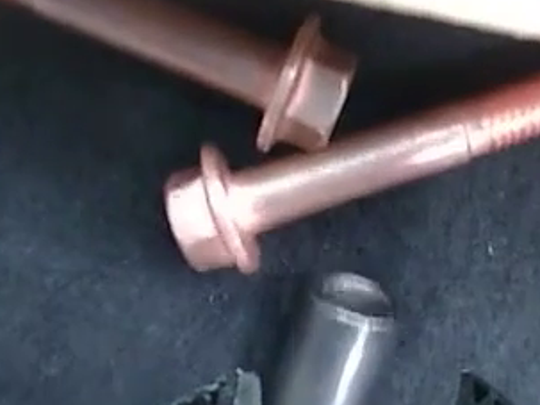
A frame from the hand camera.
Relative to the camera, the short grey sleeve located at (328, 380) sits at a depth of 14.2 cm.
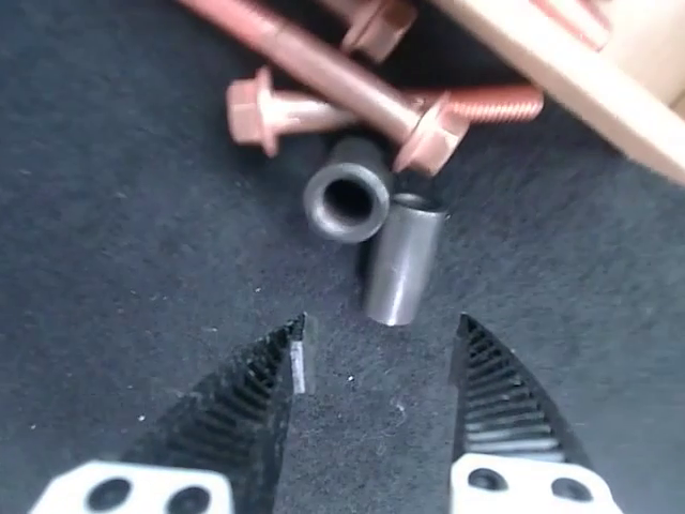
Relative to the camera, pixel (206, 364) sits at a depth of 16.6 cm.
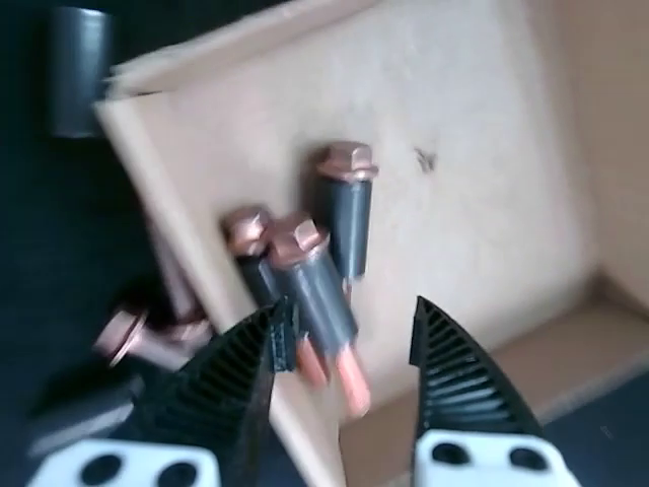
Relative to the camera, the box located at (477, 133) sits at a depth of 18.6 cm.
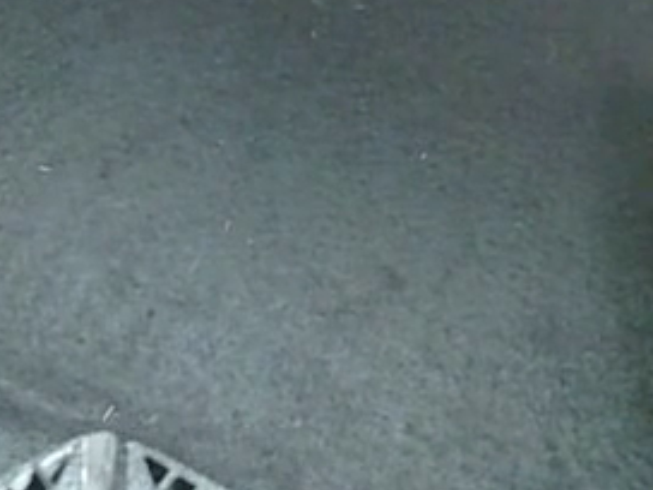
Relative to the camera, the cloth located at (49, 99) sits at a depth of 20.4 cm.
